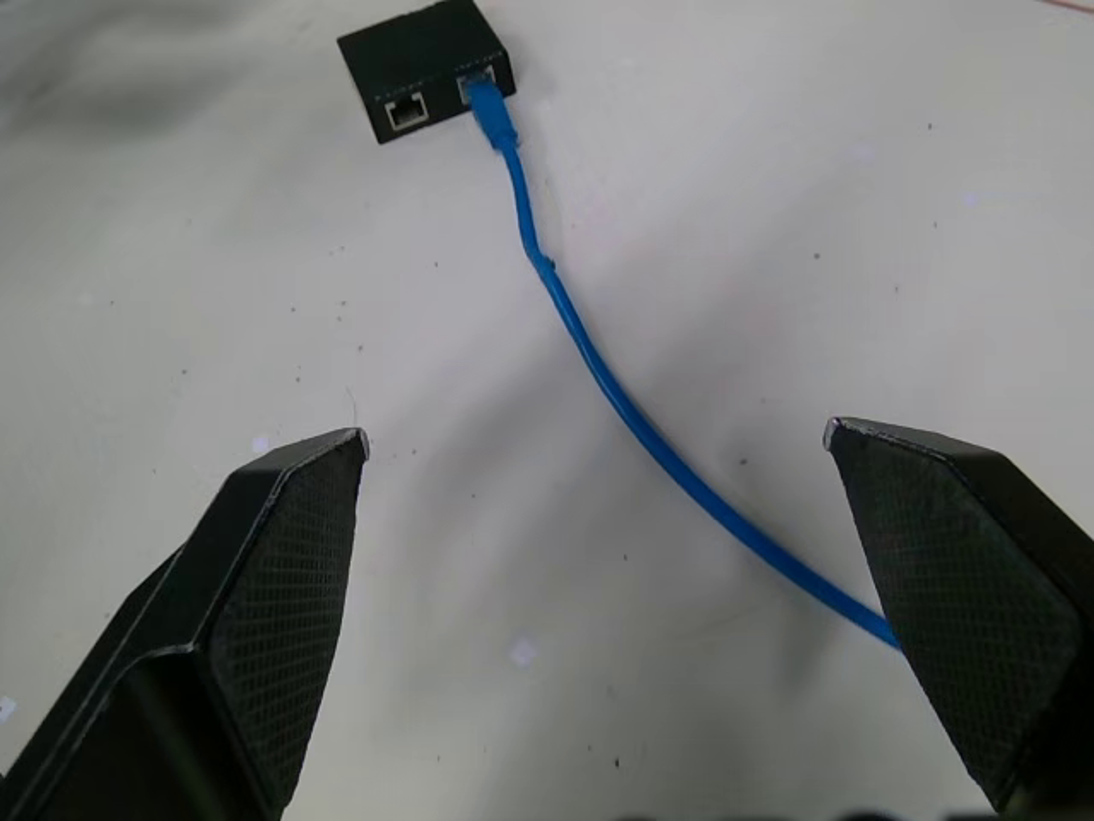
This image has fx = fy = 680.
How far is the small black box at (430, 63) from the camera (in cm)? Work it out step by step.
Real span ≈ 4.7 cm
Edge pixels: (359, 91), (498, 38)
Apparent span = √((498 - 359)² + (91 - 38)²) = 149 px
Distance = focal length × real span / apparent span = 680 × 4.7 / 149 = 21.4 cm
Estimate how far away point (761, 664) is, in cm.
13.6
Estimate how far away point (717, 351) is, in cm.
17.2
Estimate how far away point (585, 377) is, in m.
0.172
